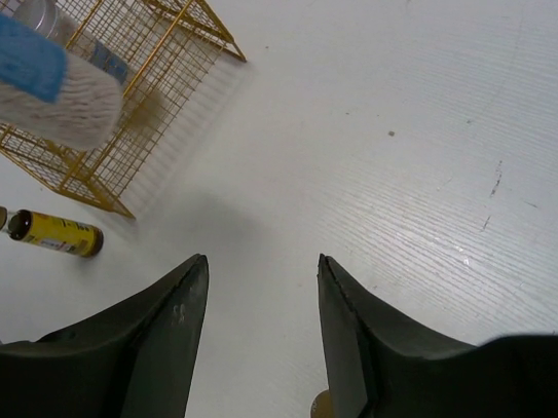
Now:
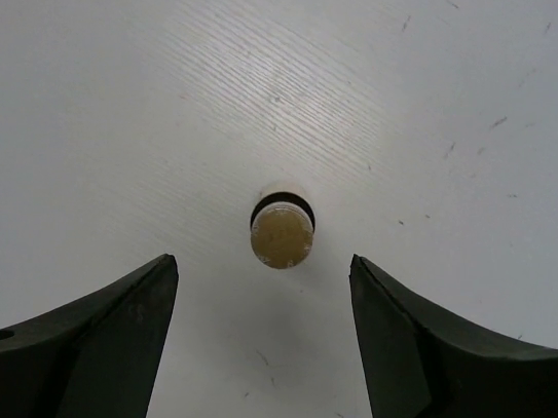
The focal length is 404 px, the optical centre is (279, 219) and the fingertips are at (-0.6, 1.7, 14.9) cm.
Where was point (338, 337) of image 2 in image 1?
out of view
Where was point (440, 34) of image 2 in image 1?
[521, 229]
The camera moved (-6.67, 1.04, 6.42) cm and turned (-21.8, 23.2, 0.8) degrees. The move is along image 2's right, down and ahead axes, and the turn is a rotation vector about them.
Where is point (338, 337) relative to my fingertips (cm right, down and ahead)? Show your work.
In image 1: out of view, so can't triangulate
Depth by eye ≈ 34.0 cm
Right of the camera = (x - centre x) · depth / focal length = (338 - 279) · 34.0 / 404 = 5.0 cm
Down from the camera = (y - centre y) · depth / focal length = (337 - 219) · 34.0 / 404 = 9.9 cm
From the fingertips = (right, down, depth) - fingertips = (5.0, 9.9, 34.0) - (-0.6, 1.7, 14.9) = (5.6, 8.2, 19.1) cm
Is that point where the fingertips would close? no
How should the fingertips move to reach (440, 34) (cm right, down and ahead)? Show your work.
In image 1: (521, 229)
Lens distortion: small
With the camera's turn undone = (521, 229) rotated by (21.8, -23.2, -0.8) degrees = (339, 75)
Shift in x = 339 - 440 = -101 px
Pixels from centre = 339 - 279 = 60 px
Depth = (focal length · move right - pixels from centre · move ahead) / shift = (404 · (-6.67) - 60 · 6.42) / (-101) = (-2694.68 - 385.2) / (-101) = -3079.88 / (-101) = 30.5 cm
Right of the camera ≈ 12.3 cm
Down from the camera ≈ -14.2 cm
From the fingertips = (right, down, depth) - fingertips = (12.3, -14.2, 30.5) - (-0.6, 1.7, 14.9) = (12.9, -15.9, 15.6) cm
Is that point where the fingertips would close? no
